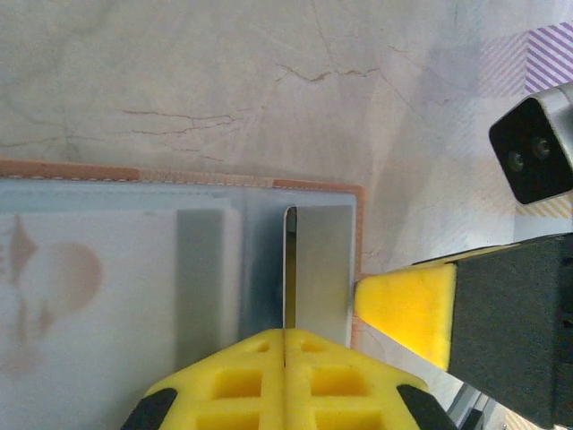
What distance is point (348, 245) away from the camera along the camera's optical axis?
5.46 inches

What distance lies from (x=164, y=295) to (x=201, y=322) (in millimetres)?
13

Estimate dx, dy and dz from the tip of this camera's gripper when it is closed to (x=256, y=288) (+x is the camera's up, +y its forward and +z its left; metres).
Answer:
(0.015, 0.007, 0.008)

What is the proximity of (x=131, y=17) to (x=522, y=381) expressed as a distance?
14.5 cm

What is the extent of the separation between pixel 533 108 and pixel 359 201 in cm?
7.8

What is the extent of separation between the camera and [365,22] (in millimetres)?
147

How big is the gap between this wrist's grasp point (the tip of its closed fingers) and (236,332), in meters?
0.014

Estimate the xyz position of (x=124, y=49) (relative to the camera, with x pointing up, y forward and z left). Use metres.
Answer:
(0.036, 0.075, 0.034)

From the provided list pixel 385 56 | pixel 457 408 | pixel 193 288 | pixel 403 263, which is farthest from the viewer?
pixel 457 408

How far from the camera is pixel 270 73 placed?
0.355 ft

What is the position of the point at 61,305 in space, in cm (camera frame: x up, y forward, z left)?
(-1.6, 6.3, 4.0)

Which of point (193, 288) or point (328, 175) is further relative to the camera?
point (328, 175)

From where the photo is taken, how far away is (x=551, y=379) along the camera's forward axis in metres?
0.106

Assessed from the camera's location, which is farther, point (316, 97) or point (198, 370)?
point (316, 97)

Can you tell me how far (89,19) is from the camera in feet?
0.229

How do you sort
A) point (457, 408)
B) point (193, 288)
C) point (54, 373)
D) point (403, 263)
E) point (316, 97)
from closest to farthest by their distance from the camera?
point (54, 373) < point (193, 288) < point (316, 97) < point (403, 263) < point (457, 408)

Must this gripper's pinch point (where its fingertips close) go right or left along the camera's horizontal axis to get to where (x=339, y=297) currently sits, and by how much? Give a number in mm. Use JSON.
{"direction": "right", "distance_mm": 21}

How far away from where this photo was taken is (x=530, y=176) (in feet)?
0.503

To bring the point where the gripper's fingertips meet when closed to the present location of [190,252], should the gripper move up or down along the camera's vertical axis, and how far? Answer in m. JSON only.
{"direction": "up", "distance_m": 0.027}

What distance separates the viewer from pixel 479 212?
1.049ft

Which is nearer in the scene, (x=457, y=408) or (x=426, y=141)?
(x=426, y=141)

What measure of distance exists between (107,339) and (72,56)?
0.184 ft

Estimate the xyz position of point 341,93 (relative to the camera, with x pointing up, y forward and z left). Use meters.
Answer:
(0.048, 0.138, -0.024)

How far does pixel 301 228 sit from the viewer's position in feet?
0.376

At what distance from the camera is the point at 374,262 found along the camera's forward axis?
171mm

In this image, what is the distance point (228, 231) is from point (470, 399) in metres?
0.379

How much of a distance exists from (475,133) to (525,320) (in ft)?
0.737
